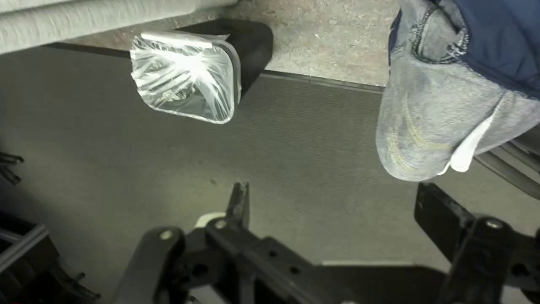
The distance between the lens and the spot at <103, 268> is 3.40 m.
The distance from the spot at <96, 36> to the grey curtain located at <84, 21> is 1.31 m.
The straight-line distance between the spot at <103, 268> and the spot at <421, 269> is 4.00 m.
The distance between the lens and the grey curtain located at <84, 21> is 0.64 m.
